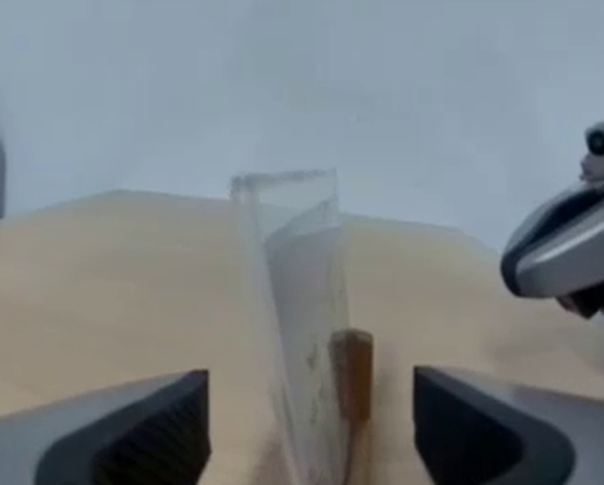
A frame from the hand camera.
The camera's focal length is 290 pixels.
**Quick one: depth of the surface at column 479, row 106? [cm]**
It's roughly 70.0 centimeters from the lens.

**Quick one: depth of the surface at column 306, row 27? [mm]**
651 millimeters or so.

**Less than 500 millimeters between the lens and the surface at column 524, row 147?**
no

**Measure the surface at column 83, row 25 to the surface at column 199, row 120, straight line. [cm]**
About 51.4 centimeters.

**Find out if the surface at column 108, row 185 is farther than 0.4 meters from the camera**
yes

